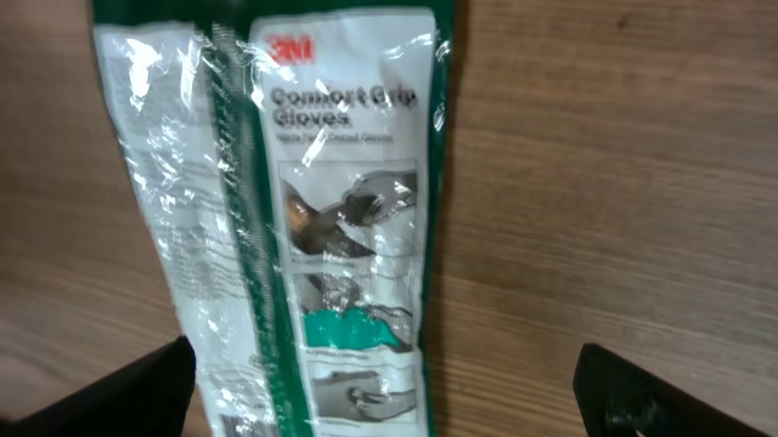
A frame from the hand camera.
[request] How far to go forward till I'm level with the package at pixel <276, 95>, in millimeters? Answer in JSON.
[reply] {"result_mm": 70}
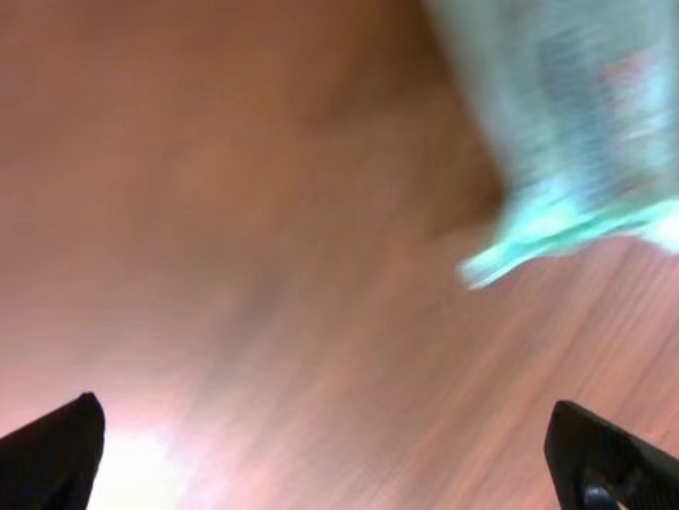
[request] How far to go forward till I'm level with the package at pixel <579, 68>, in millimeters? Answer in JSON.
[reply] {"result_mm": 105}
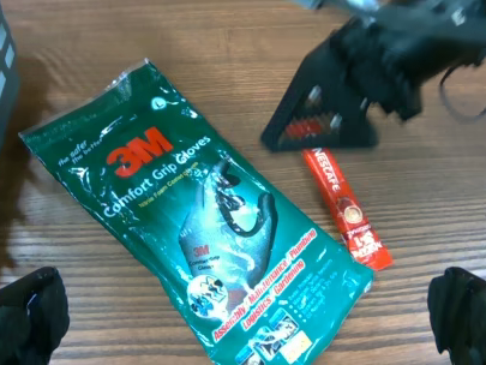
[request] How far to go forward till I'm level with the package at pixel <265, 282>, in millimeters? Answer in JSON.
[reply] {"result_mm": 154}
